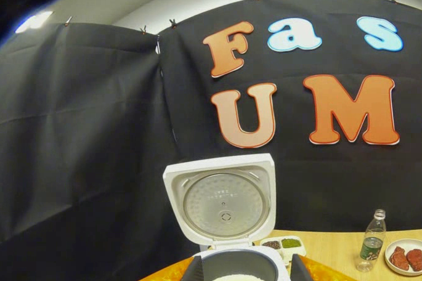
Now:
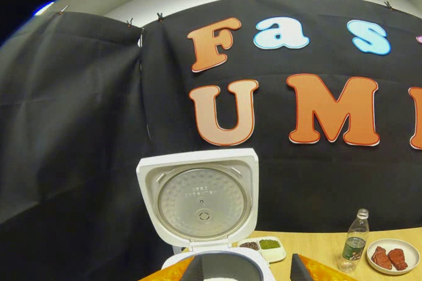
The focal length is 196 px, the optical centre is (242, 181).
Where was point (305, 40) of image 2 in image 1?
[318, 41]
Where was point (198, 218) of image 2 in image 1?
[220, 219]
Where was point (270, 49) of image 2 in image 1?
[284, 51]
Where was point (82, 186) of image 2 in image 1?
[113, 189]
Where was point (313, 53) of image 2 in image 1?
[327, 54]
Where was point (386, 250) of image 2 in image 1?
[405, 250]
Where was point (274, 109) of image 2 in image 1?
[293, 111]
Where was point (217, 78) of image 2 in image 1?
[236, 83]
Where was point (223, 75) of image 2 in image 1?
[242, 79]
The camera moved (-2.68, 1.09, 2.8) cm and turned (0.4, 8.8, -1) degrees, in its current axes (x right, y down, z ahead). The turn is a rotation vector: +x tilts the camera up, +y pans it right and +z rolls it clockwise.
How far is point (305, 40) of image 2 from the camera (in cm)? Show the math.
In image 1: (318, 41)
Lens distortion: too large to triangulate
Depth ≈ 56.3 cm
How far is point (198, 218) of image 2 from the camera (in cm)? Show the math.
In image 1: (220, 219)
Lens distortion: too large to triangulate
Depth ≈ 42.5 cm
